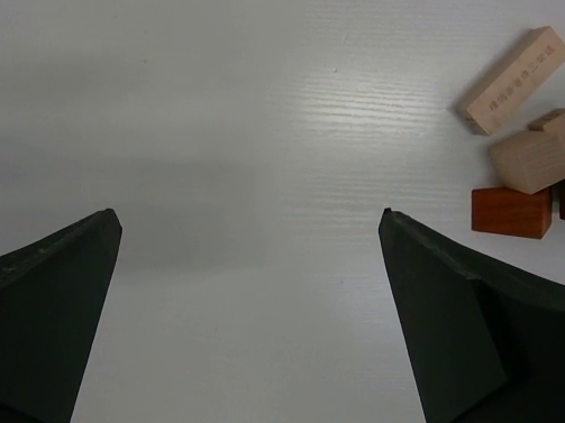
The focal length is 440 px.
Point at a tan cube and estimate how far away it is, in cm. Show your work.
Location: (530, 159)
Edges: (519, 134), (543, 188)
Span in the image = sqrt((543 - 519)**2 + (188 - 134)**2) = 59 px
True span ~ 3.8 cm
Depth = focal length * true span / span in the image = 440 * 3.8 / 59 = 28.3 cm
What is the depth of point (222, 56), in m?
0.272
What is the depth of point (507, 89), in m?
0.277
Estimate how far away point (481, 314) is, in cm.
7.9
